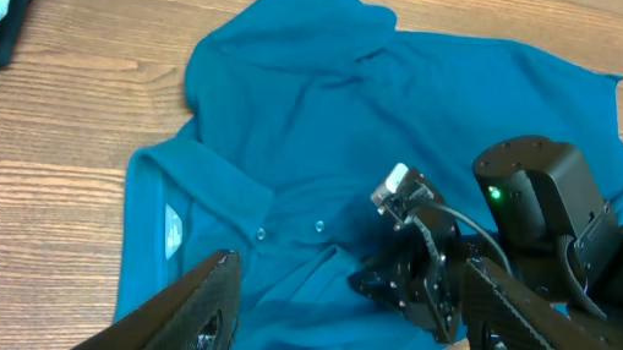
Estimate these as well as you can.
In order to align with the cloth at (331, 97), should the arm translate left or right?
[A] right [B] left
[B]
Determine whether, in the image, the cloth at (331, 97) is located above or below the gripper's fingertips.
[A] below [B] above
[B]
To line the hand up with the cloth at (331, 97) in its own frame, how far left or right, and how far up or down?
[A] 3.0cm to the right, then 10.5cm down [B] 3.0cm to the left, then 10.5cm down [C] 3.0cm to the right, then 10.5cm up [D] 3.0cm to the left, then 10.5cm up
[B]
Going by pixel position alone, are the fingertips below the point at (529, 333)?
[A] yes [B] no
[B]
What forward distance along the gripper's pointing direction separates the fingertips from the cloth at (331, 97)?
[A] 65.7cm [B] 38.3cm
[B]
